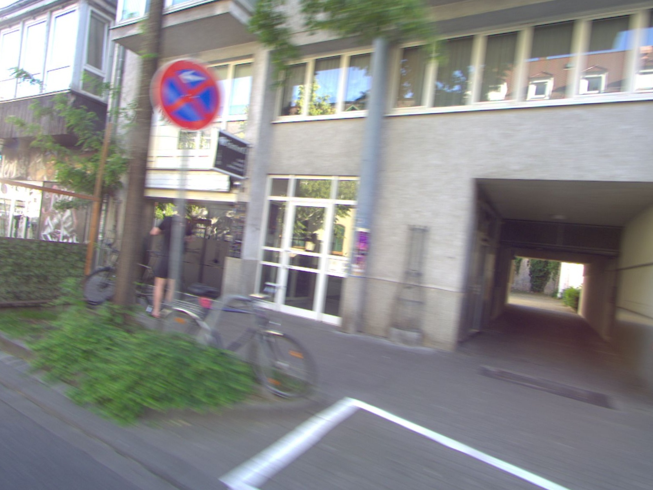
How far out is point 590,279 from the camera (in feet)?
56.2

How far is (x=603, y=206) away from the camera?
8105mm

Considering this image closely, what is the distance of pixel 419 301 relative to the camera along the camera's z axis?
7288 mm

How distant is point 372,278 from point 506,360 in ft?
8.58

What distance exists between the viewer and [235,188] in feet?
28.9

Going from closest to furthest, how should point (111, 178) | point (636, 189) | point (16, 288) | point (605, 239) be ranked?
1. point (16, 288)
2. point (636, 189)
3. point (111, 178)
4. point (605, 239)

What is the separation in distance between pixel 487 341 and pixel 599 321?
23.0 feet

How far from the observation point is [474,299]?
8303mm

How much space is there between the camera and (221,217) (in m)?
14.4

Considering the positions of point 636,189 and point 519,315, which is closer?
point 636,189

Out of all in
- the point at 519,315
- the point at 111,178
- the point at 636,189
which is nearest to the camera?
the point at 636,189

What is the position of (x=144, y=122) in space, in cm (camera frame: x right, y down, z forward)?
(-200, -130, 437)

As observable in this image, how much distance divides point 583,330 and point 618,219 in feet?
18.8

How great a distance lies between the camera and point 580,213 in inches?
359

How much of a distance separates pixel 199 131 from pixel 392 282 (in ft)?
16.2

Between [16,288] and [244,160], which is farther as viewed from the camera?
[244,160]

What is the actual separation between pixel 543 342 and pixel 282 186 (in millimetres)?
7040

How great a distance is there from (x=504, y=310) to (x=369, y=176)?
35.7 feet

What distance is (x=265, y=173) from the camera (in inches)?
357

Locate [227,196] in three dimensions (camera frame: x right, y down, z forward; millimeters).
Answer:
(-2282, -1081, 9196)

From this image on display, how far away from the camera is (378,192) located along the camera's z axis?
308 inches

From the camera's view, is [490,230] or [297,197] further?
[490,230]

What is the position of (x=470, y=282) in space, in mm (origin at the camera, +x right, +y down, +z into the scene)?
(2706, 681, 7735)
